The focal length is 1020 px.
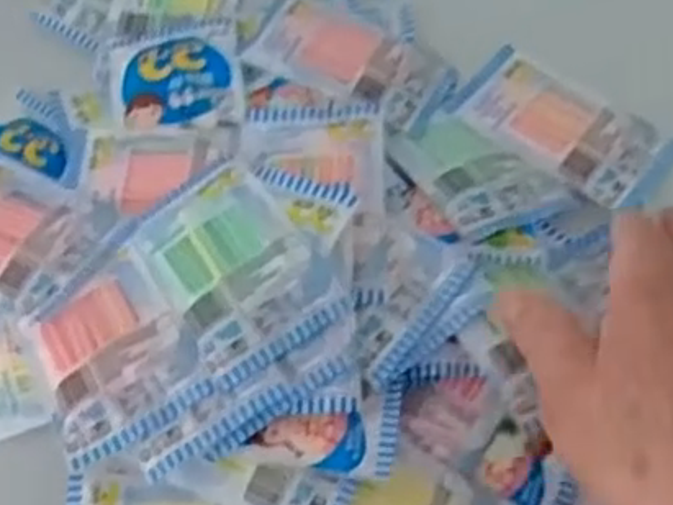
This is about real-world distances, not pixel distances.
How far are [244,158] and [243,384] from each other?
0.372 feet

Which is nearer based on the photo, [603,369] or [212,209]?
[603,369]

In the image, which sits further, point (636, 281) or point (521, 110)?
point (521, 110)

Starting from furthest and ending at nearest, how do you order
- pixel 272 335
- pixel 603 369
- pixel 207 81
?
pixel 207 81
pixel 272 335
pixel 603 369

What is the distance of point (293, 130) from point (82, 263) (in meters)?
0.11

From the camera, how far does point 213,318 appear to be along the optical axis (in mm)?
408

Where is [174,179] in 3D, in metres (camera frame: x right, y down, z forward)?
(-0.074, -0.033, 0.466)

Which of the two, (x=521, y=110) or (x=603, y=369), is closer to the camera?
(x=603, y=369)

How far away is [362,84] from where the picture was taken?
50.8 cm

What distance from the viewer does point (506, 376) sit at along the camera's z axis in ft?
1.37

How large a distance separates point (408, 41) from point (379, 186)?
0.373ft

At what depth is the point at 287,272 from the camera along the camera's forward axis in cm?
40.9

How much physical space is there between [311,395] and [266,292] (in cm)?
4.5

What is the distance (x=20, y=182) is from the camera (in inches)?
18.97

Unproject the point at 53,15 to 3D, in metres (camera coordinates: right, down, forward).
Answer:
(-0.152, -0.126, 0.547)

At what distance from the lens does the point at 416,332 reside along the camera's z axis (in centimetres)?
42.7

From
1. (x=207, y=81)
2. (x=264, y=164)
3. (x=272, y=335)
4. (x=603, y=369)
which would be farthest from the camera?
(x=207, y=81)

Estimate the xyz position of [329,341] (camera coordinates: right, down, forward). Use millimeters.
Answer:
(-3, 36, 410)

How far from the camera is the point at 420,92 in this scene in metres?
0.51

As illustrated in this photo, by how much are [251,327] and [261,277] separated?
0.02m

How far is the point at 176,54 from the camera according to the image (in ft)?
1.68

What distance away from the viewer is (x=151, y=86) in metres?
0.50

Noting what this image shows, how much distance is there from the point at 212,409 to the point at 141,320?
5.1 cm
